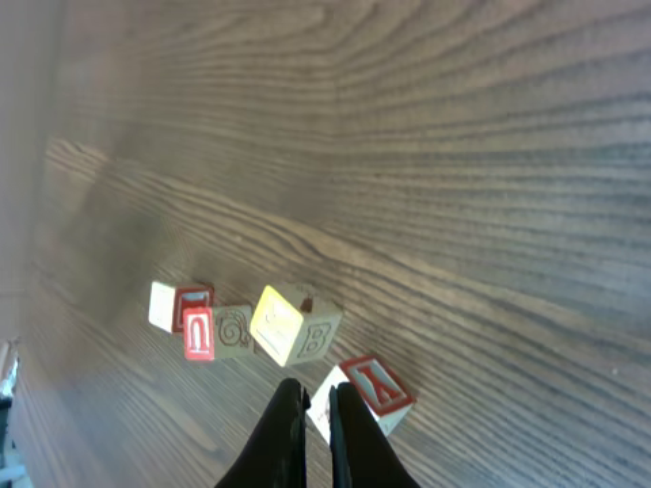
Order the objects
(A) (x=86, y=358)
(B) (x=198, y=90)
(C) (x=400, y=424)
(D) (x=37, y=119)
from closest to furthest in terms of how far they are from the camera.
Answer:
(C) (x=400, y=424) → (B) (x=198, y=90) → (A) (x=86, y=358) → (D) (x=37, y=119)

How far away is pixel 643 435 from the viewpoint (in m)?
0.140

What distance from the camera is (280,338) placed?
0.213 metres

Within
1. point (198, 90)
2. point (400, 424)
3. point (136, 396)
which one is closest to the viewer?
point (400, 424)

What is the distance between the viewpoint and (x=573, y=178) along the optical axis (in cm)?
15.7

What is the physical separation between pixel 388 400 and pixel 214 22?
285 mm

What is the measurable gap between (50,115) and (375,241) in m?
0.538

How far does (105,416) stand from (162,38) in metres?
0.346

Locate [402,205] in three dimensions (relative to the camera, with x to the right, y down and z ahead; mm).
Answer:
(36, -18, 206)

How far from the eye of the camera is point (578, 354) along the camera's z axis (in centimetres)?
15.4

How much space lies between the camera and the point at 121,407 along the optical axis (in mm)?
392

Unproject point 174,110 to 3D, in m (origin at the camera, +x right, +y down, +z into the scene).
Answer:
(-0.121, -0.107, 0.352)

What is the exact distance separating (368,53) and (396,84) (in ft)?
0.088

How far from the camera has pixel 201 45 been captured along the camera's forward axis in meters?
0.328

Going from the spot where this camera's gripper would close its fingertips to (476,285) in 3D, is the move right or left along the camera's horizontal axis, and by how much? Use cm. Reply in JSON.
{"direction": "right", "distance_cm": 6.1}

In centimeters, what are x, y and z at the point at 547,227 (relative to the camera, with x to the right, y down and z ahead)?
(8.3, -0.6, 16.3)

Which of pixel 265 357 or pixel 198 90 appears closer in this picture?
pixel 265 357

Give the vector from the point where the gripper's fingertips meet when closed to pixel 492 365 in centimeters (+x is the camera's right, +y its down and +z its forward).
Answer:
(6.6, 1.4, 7.9)

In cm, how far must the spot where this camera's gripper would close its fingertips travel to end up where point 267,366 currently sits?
17.6

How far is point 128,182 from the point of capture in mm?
402

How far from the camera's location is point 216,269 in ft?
0.991

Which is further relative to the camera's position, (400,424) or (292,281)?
(292,281)

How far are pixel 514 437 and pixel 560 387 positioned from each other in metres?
0.027

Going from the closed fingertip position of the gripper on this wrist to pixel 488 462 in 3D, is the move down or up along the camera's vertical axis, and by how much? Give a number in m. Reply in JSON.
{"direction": "down", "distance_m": 0.053}

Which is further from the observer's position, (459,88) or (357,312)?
(357,312)

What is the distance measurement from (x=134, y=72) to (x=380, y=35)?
0.280 metres

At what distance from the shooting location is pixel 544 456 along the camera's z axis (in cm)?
16.0
